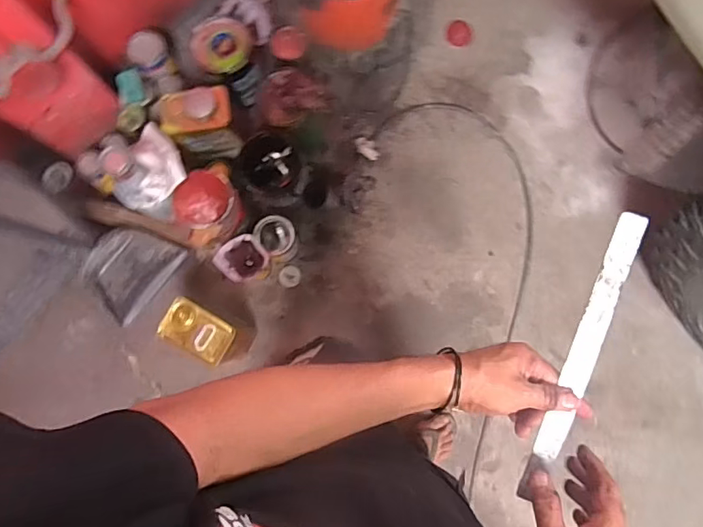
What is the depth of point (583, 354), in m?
0.476
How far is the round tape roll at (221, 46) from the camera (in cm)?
132.9
